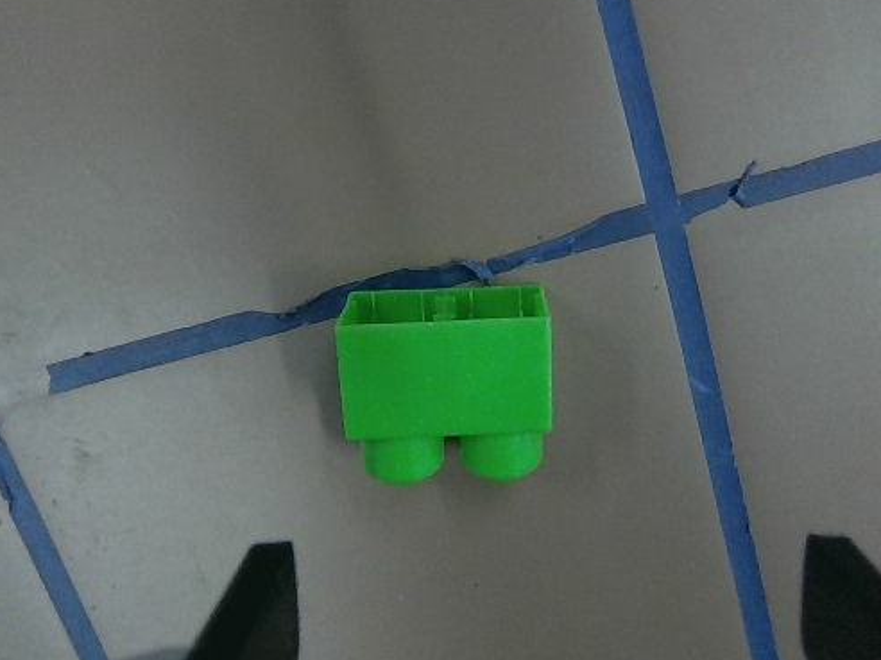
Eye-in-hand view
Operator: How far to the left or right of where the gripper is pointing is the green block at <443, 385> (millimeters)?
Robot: 24 left
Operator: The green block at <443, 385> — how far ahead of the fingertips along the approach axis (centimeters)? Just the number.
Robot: 8.6
